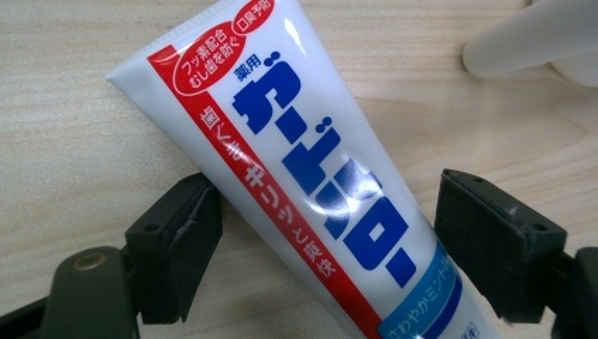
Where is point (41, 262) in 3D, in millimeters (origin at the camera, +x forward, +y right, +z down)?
(90, -76, 27)

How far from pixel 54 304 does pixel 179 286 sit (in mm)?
21

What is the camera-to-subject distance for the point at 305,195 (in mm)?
81

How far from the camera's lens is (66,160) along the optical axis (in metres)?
0.090

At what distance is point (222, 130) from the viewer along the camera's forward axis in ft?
0.261

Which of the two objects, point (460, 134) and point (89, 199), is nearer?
point (89, 199)

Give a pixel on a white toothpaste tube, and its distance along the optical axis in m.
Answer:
(303, 175), 0.081 m

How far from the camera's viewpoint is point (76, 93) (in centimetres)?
9.0

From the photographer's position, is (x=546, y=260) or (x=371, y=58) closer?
(x=546, y=260)

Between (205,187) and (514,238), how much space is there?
7.2 centimetres

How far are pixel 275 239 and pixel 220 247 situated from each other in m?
0.029

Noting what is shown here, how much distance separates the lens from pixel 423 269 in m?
0.084

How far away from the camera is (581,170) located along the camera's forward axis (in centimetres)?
14.7

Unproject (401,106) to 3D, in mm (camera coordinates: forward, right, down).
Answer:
(119, 40, -24)

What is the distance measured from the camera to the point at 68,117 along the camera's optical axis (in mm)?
90

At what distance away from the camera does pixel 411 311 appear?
8.2 cm

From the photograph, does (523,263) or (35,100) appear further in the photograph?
(35,100)

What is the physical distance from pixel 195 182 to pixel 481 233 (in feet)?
0.238
